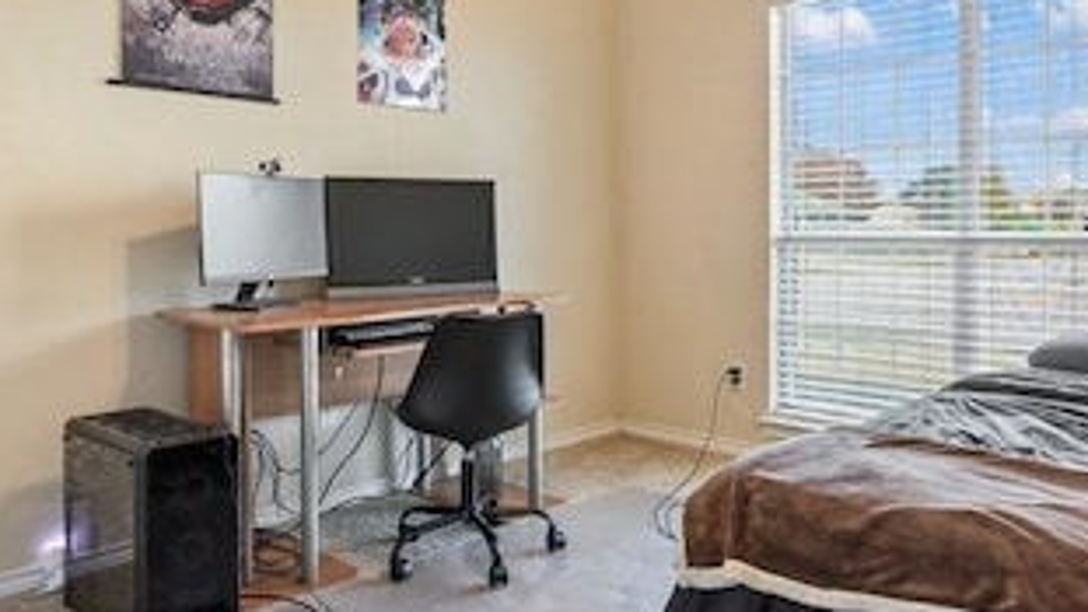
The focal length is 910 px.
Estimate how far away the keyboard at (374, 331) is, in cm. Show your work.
Endpoints: (326, 339), (432, 328)
Actual size ≈ 37.0 cm
Apparent size = √((432 - 326)² + (339 - 328)²) = 107 px
Distance = focal length · actual size / apparent size = 910 · 37.0 / 107 = 314.7 cm
